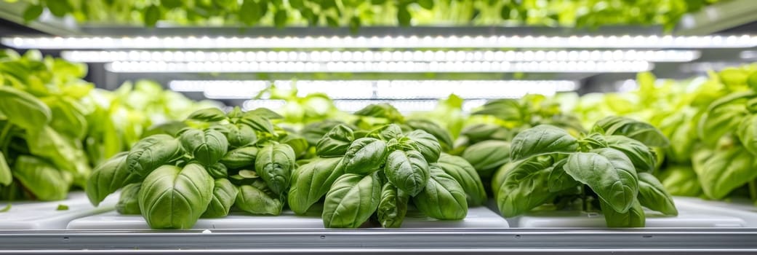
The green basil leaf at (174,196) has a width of 6.3 cm.
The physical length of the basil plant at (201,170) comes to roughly 22.5 cm.
